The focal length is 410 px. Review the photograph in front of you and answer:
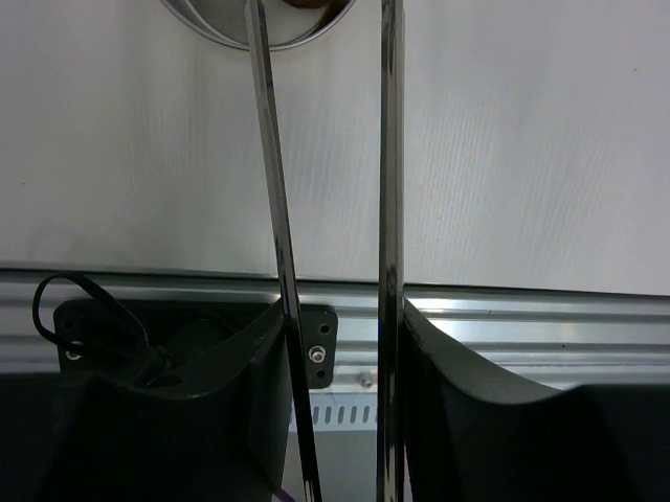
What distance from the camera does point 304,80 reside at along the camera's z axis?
263 millimetres

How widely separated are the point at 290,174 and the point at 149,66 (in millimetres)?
108

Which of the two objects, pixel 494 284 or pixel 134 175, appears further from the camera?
pixel 494 284

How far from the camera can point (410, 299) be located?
0.33 metres

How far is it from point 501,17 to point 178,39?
0.21 meters

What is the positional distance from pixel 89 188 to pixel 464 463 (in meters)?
0.28

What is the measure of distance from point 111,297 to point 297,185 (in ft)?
0.50

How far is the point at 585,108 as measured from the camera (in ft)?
0.96

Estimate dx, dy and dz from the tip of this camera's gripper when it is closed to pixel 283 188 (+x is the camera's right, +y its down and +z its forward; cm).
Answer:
(-4.0, -6.3, 13.3)

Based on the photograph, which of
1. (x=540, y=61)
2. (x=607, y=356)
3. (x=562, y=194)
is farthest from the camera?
(x=607, y=356)

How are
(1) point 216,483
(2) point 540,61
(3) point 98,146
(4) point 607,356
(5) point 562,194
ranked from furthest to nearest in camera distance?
(4) point 607,356 > (5) point 562,194 > (2) point 540,61 > (3) point 98,146 > (1) point 216,483

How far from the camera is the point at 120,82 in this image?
249mm

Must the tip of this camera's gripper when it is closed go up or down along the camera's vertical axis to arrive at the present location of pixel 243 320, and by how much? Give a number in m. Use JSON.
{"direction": "down", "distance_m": 0.032}

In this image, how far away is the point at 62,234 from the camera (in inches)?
10.73

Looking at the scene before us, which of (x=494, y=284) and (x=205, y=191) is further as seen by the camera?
(x=494, y=284)

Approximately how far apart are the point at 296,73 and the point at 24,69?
0.528 feet

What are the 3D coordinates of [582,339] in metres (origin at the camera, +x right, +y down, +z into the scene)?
(0.216, 0.078, 0.362)

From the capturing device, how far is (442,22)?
26.3cm

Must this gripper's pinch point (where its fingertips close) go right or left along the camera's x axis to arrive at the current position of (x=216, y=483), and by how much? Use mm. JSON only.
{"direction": "left", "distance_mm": 21}

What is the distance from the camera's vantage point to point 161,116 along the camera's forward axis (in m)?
0.26

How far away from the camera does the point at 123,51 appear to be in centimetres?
24.4

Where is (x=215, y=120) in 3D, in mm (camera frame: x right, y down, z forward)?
(-81, -85, 264)

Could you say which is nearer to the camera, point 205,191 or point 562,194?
point 205,191

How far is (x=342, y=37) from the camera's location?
10.16 inches

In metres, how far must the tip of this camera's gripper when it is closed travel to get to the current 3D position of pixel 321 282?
0.16

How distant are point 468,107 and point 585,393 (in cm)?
28.3

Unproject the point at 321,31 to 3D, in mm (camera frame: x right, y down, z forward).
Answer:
(-11, -137, 252)
